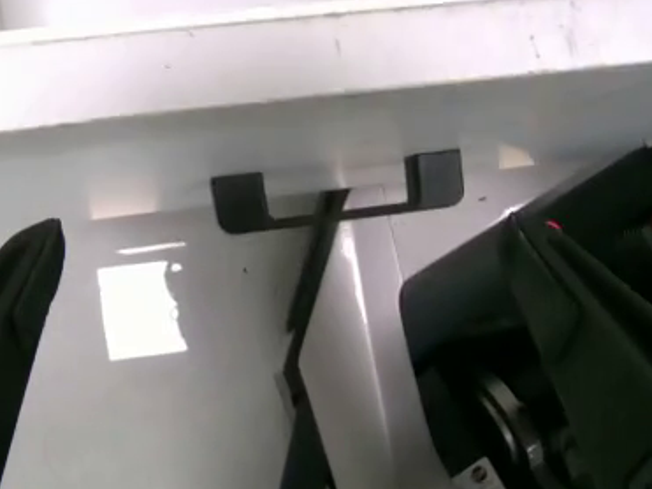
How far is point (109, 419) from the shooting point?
0.65 m

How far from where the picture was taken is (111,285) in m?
0.66

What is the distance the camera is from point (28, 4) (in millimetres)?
275

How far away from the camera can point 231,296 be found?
0.68 meters

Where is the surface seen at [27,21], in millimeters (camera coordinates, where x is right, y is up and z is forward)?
(-151, 113, 275)

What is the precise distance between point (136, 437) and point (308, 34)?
0.64 metres

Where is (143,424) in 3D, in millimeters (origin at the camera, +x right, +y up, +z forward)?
(-222, -220, 659)

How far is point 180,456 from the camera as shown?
66.8cm

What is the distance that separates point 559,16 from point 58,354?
65.7cm

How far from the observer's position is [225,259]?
2.234 feet

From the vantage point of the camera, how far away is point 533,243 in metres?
0.12

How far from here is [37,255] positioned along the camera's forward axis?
0.359 feet

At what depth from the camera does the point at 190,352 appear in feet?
2.19

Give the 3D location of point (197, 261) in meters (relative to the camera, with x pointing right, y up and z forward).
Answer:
(-0.154, -0.021, 0.671)
